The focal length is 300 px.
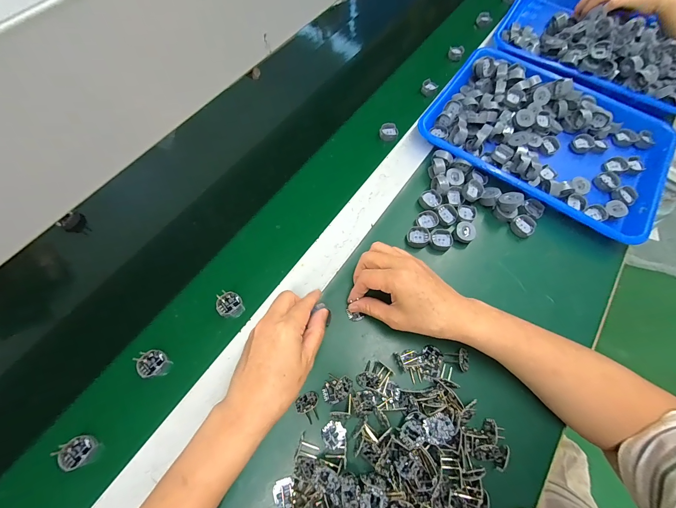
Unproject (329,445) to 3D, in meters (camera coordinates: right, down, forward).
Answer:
(-0.009, 0.193, 0.304)

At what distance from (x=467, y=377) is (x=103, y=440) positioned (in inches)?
15.82

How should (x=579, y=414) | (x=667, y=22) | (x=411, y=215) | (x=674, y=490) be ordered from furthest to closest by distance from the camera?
(x=667, y=22), (x=411, y=215), (x=579, y=414), (x=674, y=490)

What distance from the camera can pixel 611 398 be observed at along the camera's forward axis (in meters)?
0.279

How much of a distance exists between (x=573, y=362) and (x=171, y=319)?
432 mm

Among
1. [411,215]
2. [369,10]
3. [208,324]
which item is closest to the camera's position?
[208,324]

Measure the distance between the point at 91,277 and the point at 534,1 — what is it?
1.205m

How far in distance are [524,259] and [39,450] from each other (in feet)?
1.922

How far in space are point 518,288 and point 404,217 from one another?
17.0 cm

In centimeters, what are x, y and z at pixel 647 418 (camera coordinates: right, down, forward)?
(27.8, 14.8, 27.2)

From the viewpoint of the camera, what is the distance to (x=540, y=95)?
1.505ft

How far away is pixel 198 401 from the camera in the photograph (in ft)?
1.047

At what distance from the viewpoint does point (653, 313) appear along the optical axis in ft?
3.965

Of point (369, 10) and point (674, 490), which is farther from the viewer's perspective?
point (369, 10)

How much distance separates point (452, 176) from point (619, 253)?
23.8 cm

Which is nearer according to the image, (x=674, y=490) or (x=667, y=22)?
(x=674, y=490)

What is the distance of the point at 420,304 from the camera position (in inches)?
11.78

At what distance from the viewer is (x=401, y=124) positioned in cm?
50.3

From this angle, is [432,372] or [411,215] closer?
[432,372]

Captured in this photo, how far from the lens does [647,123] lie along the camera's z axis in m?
0.464

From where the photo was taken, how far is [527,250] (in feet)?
1.313

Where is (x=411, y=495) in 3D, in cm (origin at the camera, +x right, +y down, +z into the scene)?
(6.9, 22.6, 28.3)

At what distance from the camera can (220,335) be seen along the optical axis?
382 millimetres
